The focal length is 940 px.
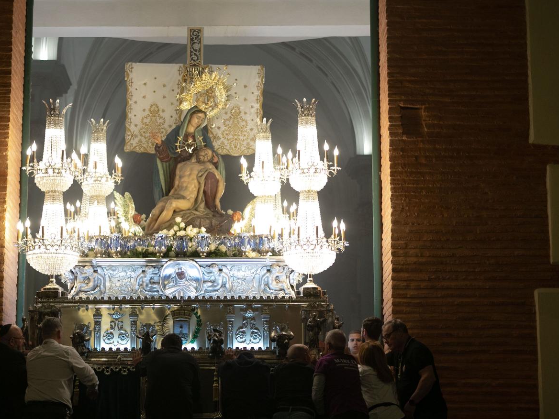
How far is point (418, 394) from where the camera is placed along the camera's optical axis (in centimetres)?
739

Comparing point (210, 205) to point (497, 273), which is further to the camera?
point (210, 205)

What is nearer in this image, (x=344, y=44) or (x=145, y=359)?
(x=145, y=359)

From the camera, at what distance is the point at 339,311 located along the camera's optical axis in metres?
23.8

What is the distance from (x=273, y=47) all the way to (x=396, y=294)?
51.1 ft

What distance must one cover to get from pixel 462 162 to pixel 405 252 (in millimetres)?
1031

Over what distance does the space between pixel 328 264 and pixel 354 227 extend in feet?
45.8

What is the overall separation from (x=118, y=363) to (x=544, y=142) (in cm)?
458

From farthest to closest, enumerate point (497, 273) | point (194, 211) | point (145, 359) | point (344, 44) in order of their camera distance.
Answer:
point (344, 44)
point (194, 211)
point (497, 273)
point (145, 359)

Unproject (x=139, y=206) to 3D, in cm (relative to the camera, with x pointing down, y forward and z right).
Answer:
(-8, 2572, -388)

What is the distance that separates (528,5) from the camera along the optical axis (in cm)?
939

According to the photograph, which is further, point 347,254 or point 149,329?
point 347,254

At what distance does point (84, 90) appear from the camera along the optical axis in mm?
20364

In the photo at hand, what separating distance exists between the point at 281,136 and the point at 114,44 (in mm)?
6865

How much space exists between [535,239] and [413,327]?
4.64 feet

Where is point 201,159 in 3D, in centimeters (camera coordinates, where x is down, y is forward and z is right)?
(-64, 1199, -100)

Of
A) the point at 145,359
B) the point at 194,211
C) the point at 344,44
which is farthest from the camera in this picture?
the point at 344,44

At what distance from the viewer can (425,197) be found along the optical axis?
896 cm

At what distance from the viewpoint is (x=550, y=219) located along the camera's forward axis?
8.96 m

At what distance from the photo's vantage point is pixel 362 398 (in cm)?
709

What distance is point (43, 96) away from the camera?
18.0 m

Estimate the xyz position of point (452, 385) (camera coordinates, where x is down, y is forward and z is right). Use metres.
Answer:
(1.59, 8.56, 1.55)

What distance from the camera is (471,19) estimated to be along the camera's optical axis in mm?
9344
